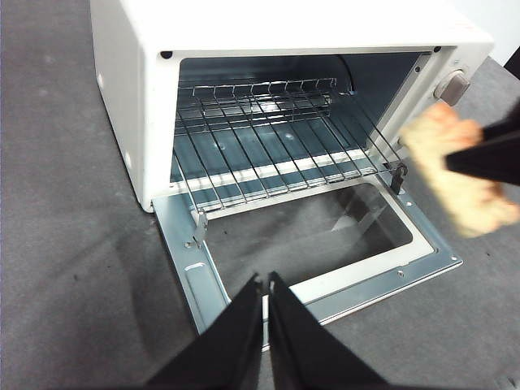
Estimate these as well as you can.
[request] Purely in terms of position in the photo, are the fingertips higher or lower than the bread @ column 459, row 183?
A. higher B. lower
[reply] B
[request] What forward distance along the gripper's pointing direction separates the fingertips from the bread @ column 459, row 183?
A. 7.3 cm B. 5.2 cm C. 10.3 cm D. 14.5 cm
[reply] C
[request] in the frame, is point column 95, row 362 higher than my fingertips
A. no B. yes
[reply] A
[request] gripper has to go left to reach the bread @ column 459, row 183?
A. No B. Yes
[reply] A
